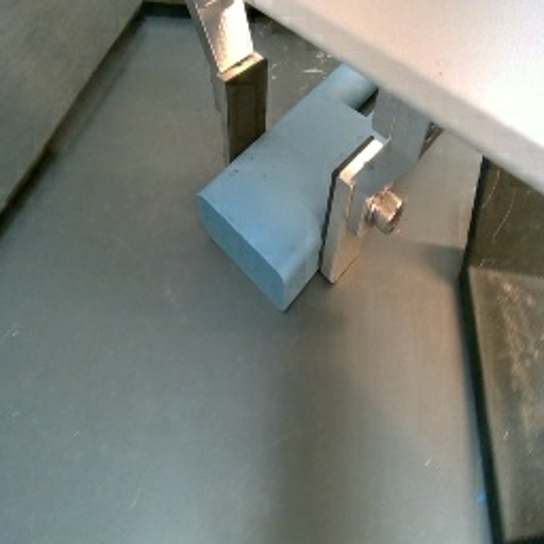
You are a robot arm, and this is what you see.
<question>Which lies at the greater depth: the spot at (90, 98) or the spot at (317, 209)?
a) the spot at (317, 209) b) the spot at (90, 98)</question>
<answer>b</answer>
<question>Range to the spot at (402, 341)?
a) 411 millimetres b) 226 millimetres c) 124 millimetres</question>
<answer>c</answer>
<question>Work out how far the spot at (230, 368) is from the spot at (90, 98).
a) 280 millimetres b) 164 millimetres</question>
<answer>b</answer>
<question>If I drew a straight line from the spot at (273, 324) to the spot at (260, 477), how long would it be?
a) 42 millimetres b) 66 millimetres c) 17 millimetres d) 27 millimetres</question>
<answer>a</answer>
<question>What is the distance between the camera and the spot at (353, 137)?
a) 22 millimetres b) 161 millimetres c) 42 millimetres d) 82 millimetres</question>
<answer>b</answer>
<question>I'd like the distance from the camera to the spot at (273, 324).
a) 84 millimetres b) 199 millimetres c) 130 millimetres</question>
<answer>c</answer>
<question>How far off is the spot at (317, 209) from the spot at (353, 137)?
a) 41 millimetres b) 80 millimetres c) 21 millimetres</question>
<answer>a</answer>
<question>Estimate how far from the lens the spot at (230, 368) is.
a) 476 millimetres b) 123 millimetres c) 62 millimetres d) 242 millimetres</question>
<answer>b</answer>
